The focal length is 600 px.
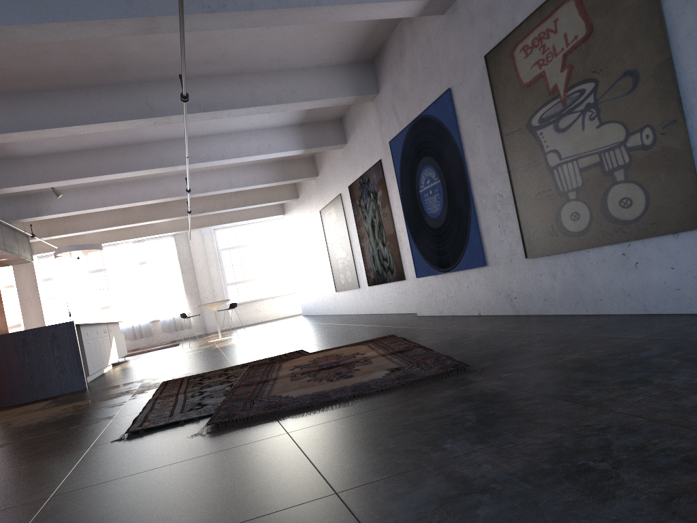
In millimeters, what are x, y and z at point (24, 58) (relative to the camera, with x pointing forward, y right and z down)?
(6918, -4019, -2475)

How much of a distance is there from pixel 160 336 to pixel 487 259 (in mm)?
17277

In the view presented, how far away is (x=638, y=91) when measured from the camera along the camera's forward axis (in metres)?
4.31

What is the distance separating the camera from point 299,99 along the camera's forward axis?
29.1ft

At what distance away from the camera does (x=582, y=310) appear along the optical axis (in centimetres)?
543

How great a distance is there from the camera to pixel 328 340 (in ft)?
26.8

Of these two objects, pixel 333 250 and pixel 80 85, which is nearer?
pixel 80 85

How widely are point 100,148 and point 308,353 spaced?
654 centimetres

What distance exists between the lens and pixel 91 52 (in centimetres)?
710

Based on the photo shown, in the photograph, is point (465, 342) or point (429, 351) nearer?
point (429, 351)

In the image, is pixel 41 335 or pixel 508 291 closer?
pixel 508 291

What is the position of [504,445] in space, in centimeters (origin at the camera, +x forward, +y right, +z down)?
(216, 47, 61)

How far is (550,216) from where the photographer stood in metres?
5.60

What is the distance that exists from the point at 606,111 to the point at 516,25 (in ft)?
4.79

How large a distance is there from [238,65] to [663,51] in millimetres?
5915

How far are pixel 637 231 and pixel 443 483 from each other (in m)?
3.36

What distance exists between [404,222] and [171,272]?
48.6 feet

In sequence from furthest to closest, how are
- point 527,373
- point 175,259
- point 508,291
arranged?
point 175,259
point 508,291
point 527,373

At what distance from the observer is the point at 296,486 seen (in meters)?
2.17

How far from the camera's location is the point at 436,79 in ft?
24.0

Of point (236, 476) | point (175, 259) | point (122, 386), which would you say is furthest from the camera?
point (175, 259)

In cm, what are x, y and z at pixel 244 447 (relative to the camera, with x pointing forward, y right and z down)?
(294, -63, 84)

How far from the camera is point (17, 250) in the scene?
1301 cm
